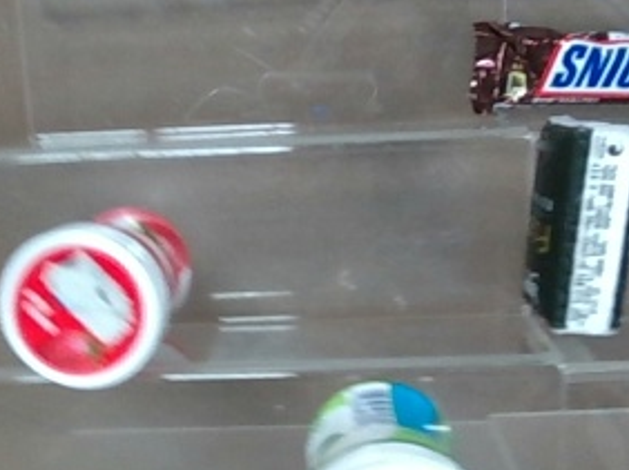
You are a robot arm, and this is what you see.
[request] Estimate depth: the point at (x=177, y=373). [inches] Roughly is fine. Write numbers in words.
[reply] Twelve inches
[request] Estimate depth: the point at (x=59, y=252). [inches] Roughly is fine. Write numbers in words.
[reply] Eleven inches
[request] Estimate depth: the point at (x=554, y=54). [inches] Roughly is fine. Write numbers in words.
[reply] Fifteen inches
